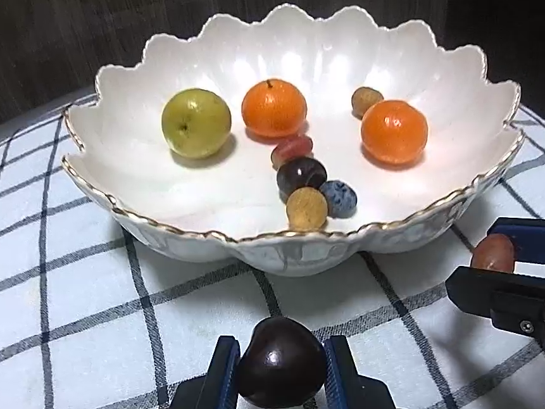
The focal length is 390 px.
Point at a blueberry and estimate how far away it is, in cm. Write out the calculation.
Location: (339, 199)
Edge pixels: (334, 179), (347, 218)
Apparent size = √((347 - 334)² + (218 - 179)²) = 41 px
Real size ≈ 2.3 cm
Distance from the camera = focal length · real size / apparent size = 390 · 2.3 / 41 = 21.9 cm
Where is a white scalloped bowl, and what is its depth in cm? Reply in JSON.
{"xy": [412, 237], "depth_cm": 15.4}
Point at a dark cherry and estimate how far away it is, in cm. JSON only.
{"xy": [282, 371], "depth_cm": 10.6}
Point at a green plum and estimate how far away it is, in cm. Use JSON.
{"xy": [195, 123], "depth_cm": 23.6}
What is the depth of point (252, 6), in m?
0.53
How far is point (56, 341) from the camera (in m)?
0.18
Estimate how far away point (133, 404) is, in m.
0.16
